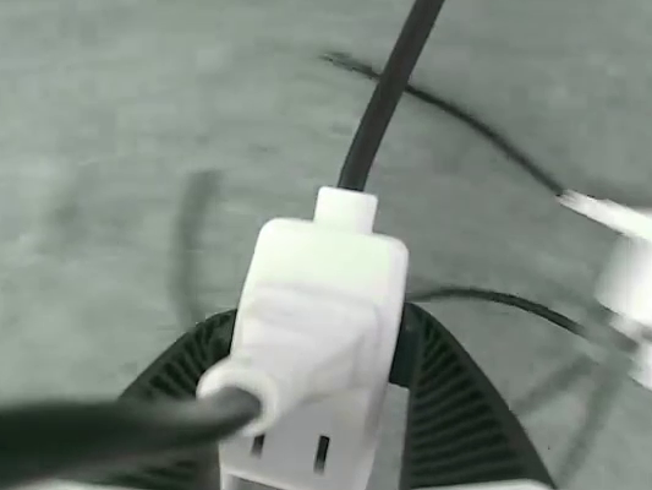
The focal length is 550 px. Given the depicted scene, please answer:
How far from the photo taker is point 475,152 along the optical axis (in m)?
0.25

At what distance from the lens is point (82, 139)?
246 mm

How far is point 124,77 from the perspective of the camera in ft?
0.80

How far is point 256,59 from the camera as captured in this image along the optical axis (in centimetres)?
24.4

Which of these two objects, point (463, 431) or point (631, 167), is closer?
point (463, 431)

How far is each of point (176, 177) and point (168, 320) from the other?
65 mm

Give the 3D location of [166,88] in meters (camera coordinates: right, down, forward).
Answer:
(-0.070, -0.069, 0.244)

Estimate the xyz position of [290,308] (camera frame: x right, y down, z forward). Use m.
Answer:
(-0.007, 0.013, 0.111)

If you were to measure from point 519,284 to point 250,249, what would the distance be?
0.12 m

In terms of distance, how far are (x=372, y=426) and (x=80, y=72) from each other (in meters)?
0.21

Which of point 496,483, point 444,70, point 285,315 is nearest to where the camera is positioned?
point 496,483

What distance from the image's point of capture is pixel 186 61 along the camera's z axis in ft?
0.80

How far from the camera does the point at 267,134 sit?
248mm

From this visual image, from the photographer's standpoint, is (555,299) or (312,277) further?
(555,299)

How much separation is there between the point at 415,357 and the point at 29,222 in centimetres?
20.5

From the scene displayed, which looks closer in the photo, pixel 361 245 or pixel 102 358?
pixel 361 245

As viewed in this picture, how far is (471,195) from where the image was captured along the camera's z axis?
0.25m

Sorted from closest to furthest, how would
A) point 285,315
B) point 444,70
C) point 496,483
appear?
point 496,483 → point 285,315 → point 444,70

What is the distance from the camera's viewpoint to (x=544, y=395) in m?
0.27

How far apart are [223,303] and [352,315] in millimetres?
154

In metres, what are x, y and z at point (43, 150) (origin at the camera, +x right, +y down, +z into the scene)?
(-0.125, -0.042, 0.246)

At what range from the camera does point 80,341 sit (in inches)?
10.04

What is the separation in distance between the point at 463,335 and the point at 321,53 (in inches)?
5.67
